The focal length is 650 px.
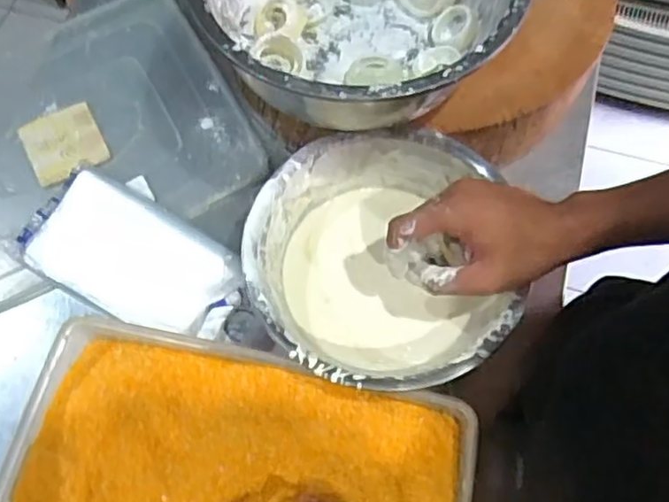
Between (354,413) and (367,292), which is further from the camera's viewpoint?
(367,292)

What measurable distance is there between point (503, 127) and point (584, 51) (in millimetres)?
126

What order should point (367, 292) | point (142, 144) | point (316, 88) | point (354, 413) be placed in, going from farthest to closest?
point (142, 144) → point (367, 292) → point (354, 413) → point (316, 88)

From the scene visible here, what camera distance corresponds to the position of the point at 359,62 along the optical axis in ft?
1.974

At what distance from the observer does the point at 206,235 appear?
0.628 m

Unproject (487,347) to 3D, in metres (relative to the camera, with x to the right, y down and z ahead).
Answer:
(0.120, 0.076, 0.515)

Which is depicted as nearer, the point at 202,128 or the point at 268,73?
the point at 268,73

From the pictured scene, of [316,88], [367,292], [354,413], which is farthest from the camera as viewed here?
[367,292]

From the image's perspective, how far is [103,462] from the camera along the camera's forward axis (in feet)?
1.743

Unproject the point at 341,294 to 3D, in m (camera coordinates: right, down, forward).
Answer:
(0.006, 0.041, 0.604)

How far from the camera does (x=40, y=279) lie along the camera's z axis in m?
0.604

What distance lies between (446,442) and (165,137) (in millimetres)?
415

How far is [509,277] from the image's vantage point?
1.664 feet

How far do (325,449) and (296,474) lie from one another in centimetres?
3.0

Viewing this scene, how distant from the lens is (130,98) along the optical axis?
2.303ft

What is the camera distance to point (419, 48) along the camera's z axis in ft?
2.068

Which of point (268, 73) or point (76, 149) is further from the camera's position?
point (76, 149)

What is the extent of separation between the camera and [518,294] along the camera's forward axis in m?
0.534

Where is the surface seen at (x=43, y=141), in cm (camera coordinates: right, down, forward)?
(-30.3, -11.4, 66.3)

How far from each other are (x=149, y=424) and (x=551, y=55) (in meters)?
0.507

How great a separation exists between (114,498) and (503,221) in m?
0.387

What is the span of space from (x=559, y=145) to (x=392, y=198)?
0.195 metres

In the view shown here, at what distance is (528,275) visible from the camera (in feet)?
1.665
